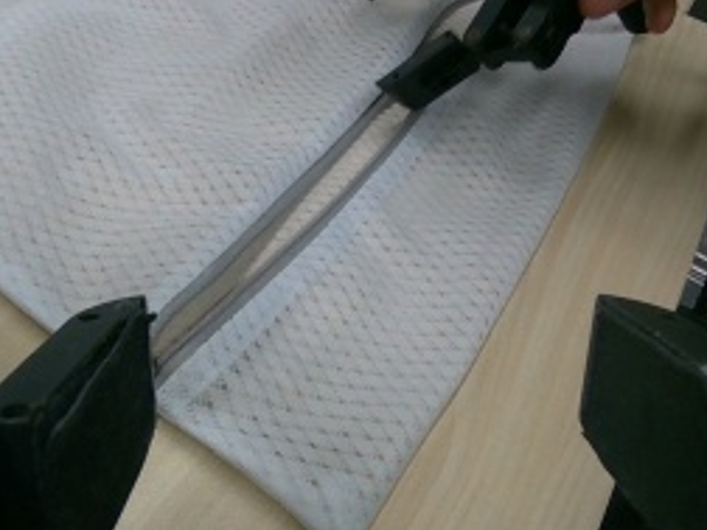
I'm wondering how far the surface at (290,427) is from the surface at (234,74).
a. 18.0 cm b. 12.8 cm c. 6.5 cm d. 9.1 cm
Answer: a
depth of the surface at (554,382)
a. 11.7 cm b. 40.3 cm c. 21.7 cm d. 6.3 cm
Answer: c
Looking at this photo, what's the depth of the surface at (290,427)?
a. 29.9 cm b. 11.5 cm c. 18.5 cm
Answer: c
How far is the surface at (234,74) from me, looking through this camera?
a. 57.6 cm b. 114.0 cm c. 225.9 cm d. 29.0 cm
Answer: d
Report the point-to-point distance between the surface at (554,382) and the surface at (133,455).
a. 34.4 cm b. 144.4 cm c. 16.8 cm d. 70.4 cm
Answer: c
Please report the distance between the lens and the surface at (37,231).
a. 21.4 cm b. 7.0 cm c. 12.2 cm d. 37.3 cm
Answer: a
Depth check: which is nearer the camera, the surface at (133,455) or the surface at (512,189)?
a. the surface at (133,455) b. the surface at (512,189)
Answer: a
